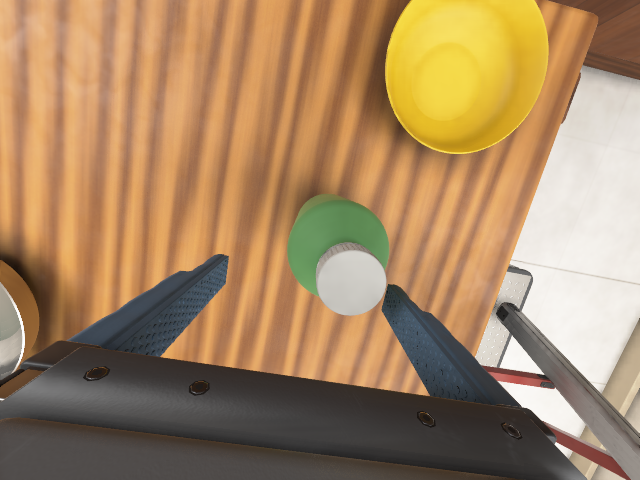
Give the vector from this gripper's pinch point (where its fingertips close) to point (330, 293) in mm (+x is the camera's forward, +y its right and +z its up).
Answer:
(-62, 16, 5)

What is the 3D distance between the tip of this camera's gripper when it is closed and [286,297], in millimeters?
185

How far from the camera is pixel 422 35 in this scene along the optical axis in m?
0.299

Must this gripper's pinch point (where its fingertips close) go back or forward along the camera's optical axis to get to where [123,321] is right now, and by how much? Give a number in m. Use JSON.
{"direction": "back", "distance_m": 0.109}

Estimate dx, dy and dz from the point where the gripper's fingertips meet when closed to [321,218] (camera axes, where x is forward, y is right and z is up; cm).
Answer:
(-1.6, 1.1, 5.2)

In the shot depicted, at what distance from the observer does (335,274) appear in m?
0.140

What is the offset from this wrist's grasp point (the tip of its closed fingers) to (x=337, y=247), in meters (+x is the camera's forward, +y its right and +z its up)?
(-0.054, 0.020, 0.031)

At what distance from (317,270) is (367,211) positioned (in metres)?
0.073

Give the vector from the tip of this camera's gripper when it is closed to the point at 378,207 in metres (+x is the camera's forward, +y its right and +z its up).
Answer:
(0.149, 0.092, 0.081)

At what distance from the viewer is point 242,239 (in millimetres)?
357

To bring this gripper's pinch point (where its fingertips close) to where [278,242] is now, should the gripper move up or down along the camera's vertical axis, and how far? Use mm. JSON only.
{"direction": "up", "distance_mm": 32}

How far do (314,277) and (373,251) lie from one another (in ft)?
0.155

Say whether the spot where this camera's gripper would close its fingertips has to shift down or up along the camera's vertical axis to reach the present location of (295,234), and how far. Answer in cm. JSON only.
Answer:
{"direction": "up", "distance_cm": 4.0}

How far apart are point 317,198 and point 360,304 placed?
6.13 inches

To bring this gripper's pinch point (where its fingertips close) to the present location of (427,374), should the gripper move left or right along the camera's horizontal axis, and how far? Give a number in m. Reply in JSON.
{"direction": "right", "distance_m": 0.065}

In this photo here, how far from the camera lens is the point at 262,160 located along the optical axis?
0.335 metres

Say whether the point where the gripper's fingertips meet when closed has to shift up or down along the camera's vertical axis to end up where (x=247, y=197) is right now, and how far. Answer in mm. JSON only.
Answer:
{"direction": "up", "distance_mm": 94}

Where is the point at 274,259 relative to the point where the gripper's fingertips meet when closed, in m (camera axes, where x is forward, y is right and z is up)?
(0.160, -0.056, 0.007)

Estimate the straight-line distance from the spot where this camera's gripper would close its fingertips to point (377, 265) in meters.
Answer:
0.080

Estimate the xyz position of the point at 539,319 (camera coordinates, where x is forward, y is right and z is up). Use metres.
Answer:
(1.223, 1.063, -0.385)
